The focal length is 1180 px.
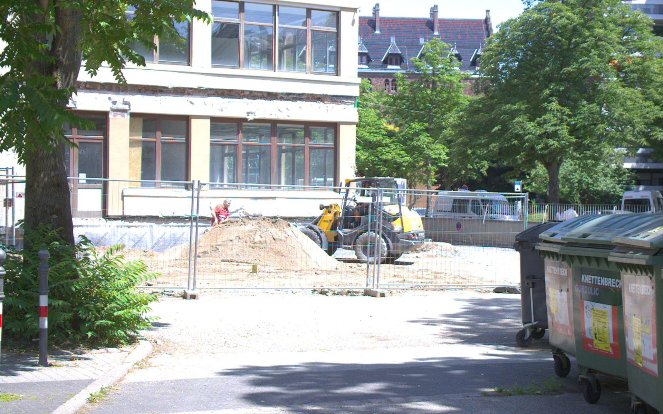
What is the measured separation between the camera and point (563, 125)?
169 feet

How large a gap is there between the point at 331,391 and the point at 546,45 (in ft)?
147

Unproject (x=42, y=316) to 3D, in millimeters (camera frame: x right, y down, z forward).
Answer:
(-2777, 1095, 11460)

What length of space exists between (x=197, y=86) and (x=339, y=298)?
20.8m

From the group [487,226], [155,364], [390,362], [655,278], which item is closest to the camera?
[655,278]

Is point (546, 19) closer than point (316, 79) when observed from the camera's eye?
No

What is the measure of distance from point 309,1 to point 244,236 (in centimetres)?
1372

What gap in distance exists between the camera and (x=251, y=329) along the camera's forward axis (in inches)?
601

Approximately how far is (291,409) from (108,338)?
142 inches

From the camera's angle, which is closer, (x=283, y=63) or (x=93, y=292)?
(x=93, y=292)

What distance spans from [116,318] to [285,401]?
3.19m

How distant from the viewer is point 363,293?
22053mm

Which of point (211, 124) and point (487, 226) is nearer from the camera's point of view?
point (211, 124)

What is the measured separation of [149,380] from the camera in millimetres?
10349

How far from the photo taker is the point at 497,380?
34.9 feet

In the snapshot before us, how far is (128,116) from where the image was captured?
3954 centimetres

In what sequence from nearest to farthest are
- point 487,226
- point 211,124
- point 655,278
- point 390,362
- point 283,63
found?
point 655,278 → point 390,362 → point 211,124 → point 283,63 → point 487,226

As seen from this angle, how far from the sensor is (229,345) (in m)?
13.4

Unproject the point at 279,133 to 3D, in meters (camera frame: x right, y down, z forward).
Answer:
(-2.08, -2.86, 48.98)

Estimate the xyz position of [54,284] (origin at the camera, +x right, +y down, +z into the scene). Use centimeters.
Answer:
(-278, 83, 1198)

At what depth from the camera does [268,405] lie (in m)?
9.04

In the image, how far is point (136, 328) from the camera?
1239 cm

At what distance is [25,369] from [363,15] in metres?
34.6
